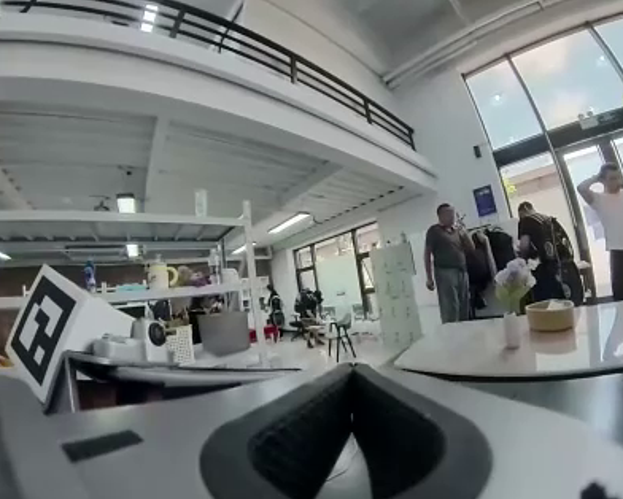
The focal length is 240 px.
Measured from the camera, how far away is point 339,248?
5.841 metres

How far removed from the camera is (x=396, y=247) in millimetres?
3968

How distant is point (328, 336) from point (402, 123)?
461.0cm

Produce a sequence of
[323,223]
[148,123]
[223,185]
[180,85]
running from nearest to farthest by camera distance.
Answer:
[180,85], [148,123], [223,185], [323,223]

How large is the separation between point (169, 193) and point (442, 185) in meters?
4.427

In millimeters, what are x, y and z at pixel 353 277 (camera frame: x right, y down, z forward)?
(973, 654, 5503)

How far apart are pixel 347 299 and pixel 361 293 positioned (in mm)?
433

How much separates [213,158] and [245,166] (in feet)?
1.402

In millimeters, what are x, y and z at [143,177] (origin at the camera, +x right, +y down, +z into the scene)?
(-2190, -910, 2807)

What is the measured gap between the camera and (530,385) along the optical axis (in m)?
0.436

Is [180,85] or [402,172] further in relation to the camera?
[402,172]

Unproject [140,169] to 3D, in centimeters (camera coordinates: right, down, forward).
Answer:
(-212.4, -96.0, 264.1)

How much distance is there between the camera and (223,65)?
167.3 cm

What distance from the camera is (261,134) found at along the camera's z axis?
2.105 meters

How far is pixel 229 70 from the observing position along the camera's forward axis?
1697mm

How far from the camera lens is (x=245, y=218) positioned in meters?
1.694

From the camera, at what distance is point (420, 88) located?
12.889 ft

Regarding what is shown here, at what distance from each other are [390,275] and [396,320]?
2.610 feet

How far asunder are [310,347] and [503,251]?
4.275 meters

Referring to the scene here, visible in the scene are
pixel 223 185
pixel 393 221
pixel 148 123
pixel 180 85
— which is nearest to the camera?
pixel 180 85

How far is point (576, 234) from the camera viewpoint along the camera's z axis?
7.247ft

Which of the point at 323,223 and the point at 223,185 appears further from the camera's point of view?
the point at 323,223

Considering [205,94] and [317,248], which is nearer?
[205,94]
